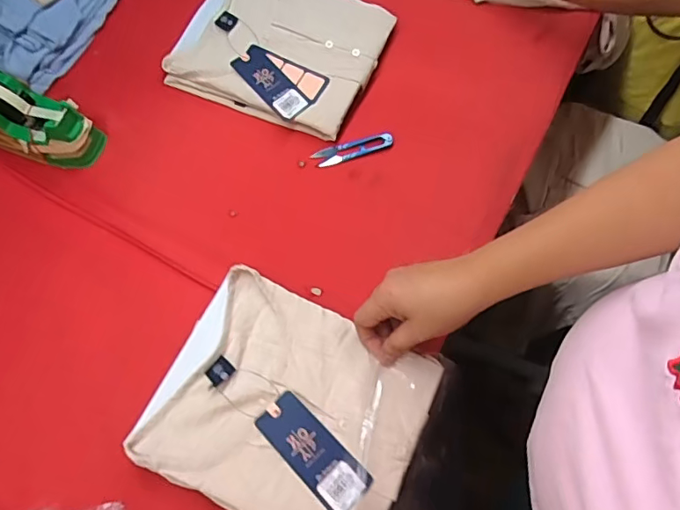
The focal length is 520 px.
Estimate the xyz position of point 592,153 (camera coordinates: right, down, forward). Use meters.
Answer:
(0.447, -0.179, 0.888)

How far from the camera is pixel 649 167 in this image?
38.5 cm

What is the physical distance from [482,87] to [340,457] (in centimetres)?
51.7

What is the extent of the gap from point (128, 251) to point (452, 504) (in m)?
1.011

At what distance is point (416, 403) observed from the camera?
20.48 inches

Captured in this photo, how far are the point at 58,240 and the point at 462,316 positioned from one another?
47.4cm

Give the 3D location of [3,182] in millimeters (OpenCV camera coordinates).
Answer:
(-405, -88, 646)

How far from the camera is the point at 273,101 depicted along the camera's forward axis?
0.659 metres

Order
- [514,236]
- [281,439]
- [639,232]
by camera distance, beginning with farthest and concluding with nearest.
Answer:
[281,439] → [514,236] → [639,232]

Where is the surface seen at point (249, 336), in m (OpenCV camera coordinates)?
(-0.095, 0.086, 0.549)

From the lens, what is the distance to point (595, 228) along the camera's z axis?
0.411m

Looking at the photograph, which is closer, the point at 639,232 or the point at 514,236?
the point at 639,232

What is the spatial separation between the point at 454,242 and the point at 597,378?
287mm

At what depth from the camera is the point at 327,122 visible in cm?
64.9

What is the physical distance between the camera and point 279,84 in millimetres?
666

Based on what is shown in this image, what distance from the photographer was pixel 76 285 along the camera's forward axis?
0.615m

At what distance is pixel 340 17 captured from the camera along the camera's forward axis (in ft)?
2.273

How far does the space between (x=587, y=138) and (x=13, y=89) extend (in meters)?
0.859

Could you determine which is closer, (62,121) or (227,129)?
(62,121)

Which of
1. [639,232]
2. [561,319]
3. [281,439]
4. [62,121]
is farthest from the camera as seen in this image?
[561,319]

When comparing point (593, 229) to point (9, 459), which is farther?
point (9, 459)

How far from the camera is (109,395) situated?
0.586m

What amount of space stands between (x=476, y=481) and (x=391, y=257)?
34.98 inches
